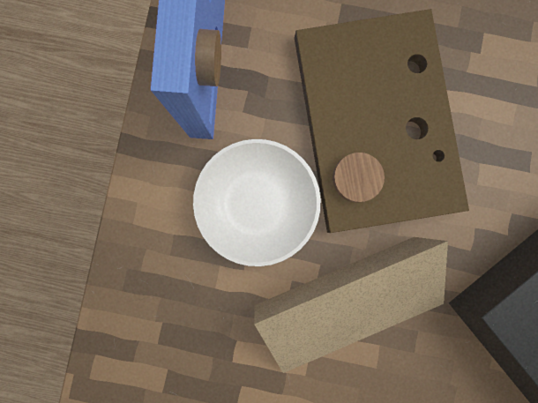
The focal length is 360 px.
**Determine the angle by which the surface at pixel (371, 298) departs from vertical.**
48°

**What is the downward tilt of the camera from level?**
87°

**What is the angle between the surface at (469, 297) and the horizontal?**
90°

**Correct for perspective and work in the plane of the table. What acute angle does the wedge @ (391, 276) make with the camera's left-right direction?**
23°

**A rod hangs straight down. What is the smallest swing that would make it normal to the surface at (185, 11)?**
0°

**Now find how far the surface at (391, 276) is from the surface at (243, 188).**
14 cm

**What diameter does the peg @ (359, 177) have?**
4 cm

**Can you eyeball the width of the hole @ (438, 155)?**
1 cm

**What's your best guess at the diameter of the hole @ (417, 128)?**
2 cm

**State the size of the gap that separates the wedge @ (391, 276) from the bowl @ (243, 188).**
3 cm

